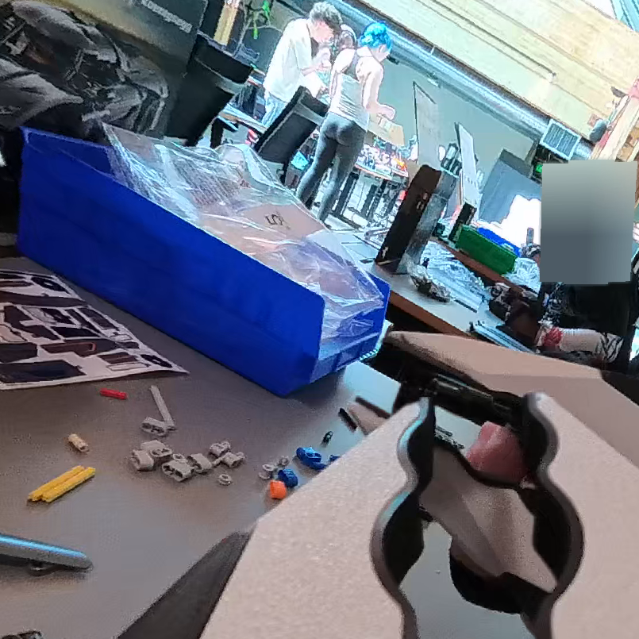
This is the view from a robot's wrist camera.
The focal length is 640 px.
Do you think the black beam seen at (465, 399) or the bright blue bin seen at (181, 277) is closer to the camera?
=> the black beam
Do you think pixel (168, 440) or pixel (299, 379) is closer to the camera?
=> pixel (168, 440)
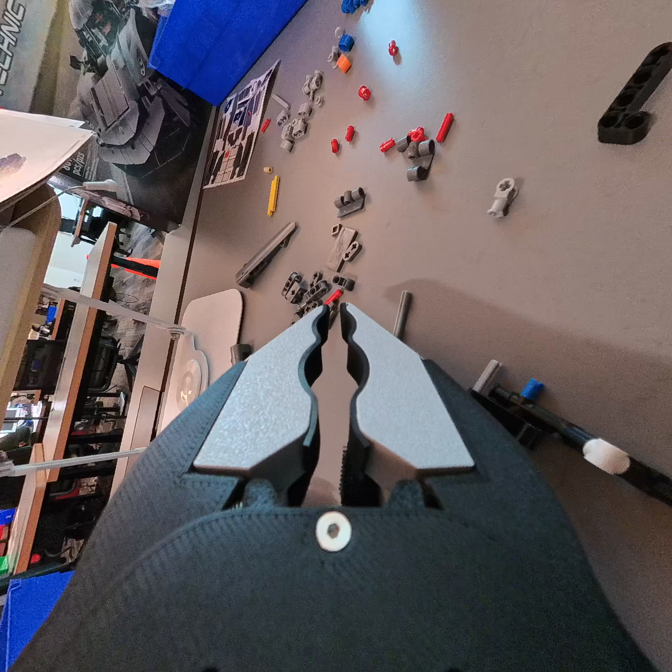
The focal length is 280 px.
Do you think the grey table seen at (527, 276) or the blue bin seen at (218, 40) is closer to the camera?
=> the grey table
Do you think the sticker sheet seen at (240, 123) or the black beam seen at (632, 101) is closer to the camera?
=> the black beam
